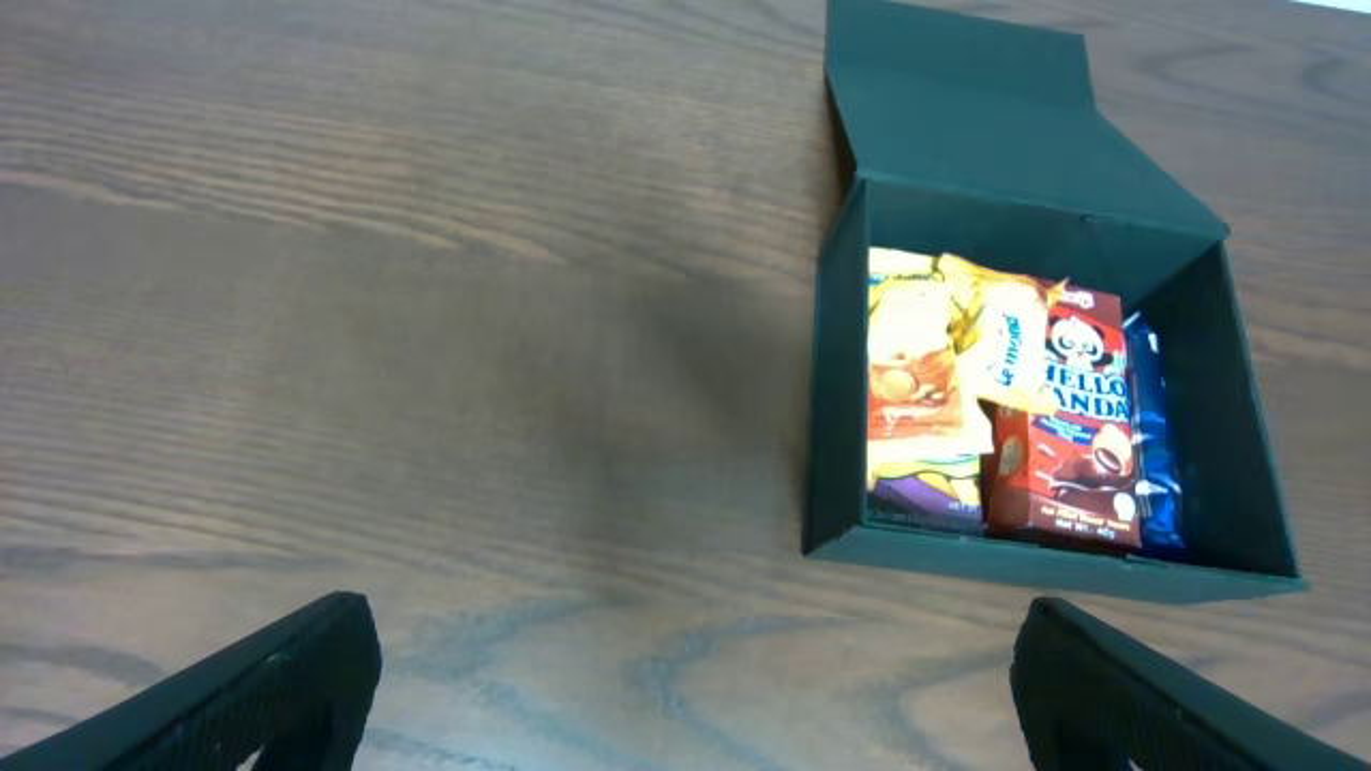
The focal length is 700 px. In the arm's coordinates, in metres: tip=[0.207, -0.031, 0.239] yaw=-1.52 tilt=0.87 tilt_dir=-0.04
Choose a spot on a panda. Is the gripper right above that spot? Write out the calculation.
Panda: at (1074, 335)
Where the gripper would land: (625, 672)
Gap right in the image: about 0.225 m
Gap up in the image: about 0.166 m
Image right, in the arm's axes = (cos(yaw), sin(yaw)) = (cos(-1.52), sin(-1.52)) = (0.051, -0.999)
Image up, in the arm's axes = (-sin(yaw), cos(yaw)) = (0.999, 0.051)
Move = gap right * image right + gap up * image up = 0.225 * (0.051, -0.999) + 0.166 * (0.999, 0.051) = (0.177, -0.216) m
Goal = tip + move = (0.207, -0.031) + (0.177, -0.216) = (0.384, -0.247) m
Length of the move = sqrt(0.177^2 + (-0.216)^2) = 0.279 m
Lined up (within 0.02 m)? 0.279 >= 0.02, so no
